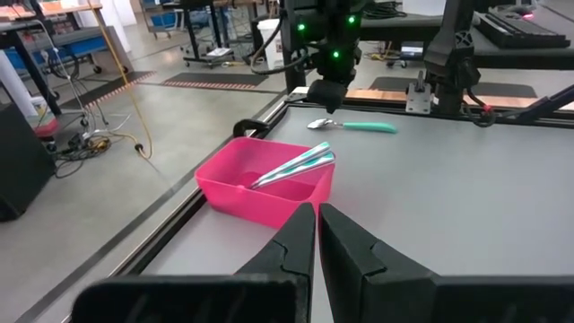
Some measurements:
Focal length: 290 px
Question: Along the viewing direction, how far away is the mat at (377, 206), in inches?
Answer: About 16.9 in

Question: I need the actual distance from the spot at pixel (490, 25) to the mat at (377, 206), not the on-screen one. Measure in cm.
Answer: About 88.3 cm

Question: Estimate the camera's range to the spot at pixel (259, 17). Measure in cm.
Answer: About 461.4 cm

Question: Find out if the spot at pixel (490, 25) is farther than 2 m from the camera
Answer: No

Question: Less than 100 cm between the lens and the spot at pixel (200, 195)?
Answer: Yes

